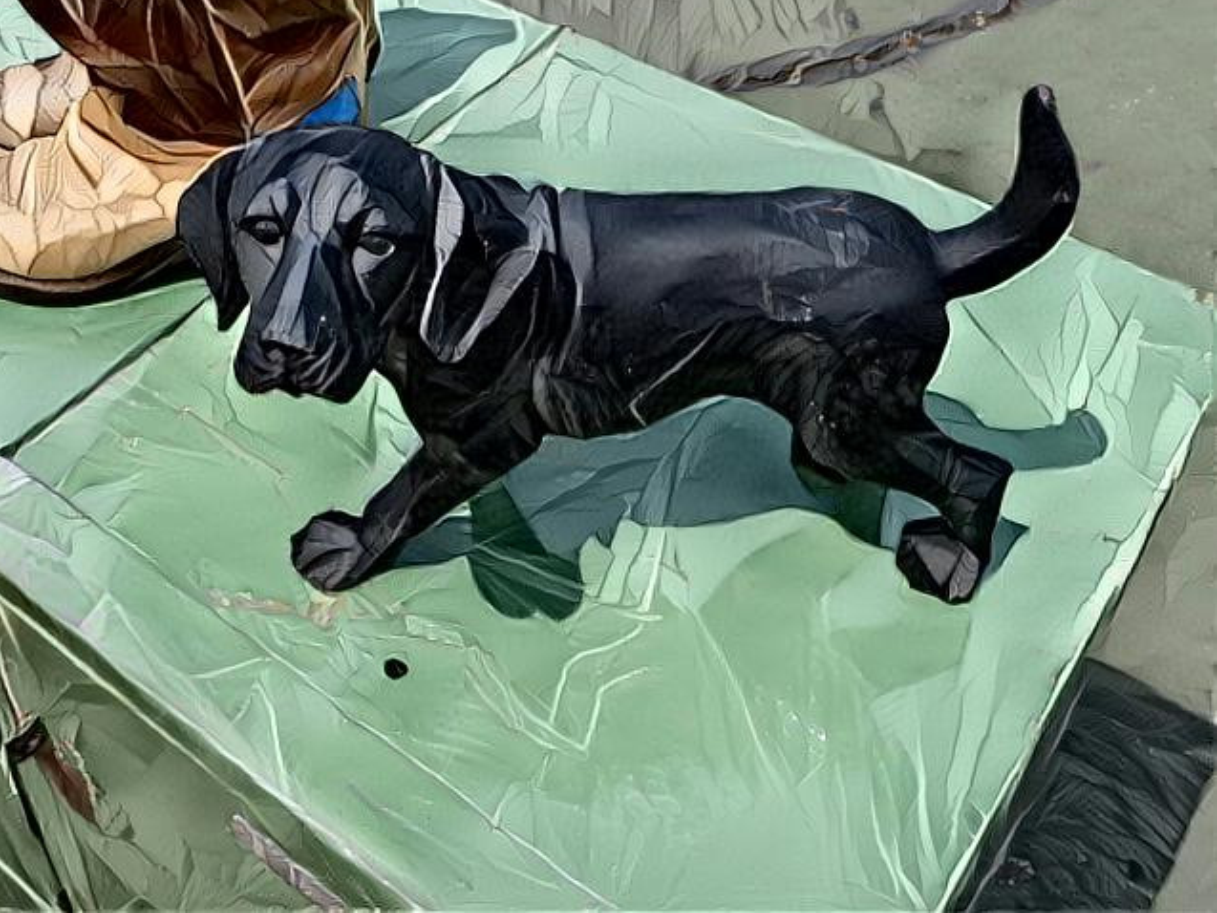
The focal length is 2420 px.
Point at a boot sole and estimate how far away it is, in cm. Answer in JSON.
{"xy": [44, 291], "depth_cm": 127.4}
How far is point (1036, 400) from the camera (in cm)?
121.7
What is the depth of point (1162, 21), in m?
1.721
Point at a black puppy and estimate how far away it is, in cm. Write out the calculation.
Position in the image: (606, 316)
Opposite edges: (216, 293), (1042, 254)
Apparent span = √((1042 - 216)² + (293 - 254)²) = 827 px
True span ≈ 35.6 cm
Distance = focal length × true span / apparent span = 2420 × 35.6 / 827 = 104.2 cm
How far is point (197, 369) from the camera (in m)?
1.251
